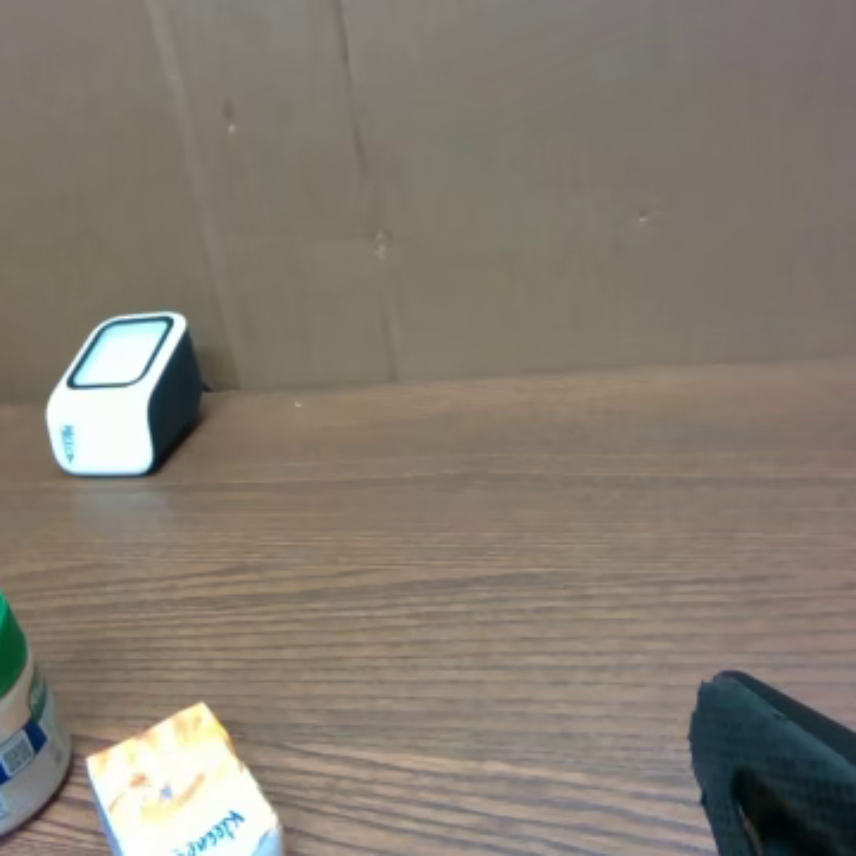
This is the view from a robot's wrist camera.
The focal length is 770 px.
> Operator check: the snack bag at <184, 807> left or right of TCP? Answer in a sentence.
To line up with the snack bag at <184, 807>, the gripper must shift left.
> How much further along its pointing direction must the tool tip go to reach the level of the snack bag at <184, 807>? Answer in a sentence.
Moving straight along its axis, the tool tip reaches the level of the snack bag at <184, 807> after 4.7 inches.
